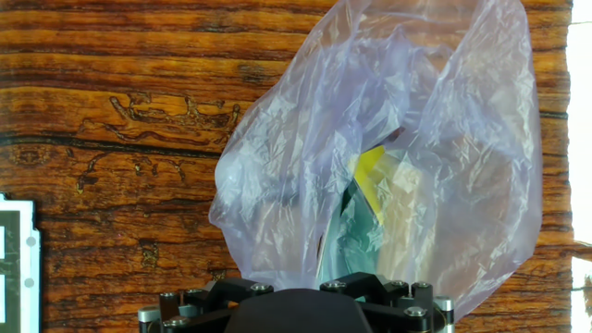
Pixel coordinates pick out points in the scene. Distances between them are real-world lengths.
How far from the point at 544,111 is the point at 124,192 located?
45.1 cm

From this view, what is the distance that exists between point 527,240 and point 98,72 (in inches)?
17.07

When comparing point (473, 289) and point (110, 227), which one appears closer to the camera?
point (473, 289)

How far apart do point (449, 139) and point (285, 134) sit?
5.31 inches

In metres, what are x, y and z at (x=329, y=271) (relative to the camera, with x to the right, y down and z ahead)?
(0.025, 0.083, 0.352)

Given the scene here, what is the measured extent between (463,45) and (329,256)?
0.682 ft

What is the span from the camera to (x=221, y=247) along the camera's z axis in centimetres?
44.2

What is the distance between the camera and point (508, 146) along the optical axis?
34.0 cm

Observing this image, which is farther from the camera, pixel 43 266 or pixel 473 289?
pixel 43 266

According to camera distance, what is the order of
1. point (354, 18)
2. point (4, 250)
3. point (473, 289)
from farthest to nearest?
point (4, 250) > point (354, 18) > point (473, 289)

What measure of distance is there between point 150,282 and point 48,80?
9.27 inches

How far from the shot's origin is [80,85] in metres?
0.44

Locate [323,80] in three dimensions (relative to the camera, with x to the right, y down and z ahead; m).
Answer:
(0.020, -0.078, 0.352)

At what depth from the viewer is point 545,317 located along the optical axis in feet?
1.47

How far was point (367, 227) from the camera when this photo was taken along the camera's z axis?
13.31 inches

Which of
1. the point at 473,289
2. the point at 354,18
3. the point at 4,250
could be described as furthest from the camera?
the point at 4,250

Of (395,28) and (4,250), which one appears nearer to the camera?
(395,28)

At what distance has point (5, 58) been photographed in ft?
1.43

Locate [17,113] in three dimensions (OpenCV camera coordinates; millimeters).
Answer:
(-295, -62, 436)

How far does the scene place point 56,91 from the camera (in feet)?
1.43

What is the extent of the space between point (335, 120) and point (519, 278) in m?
0.28

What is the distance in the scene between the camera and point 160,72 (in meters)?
0.44

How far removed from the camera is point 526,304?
44.7 centimetres
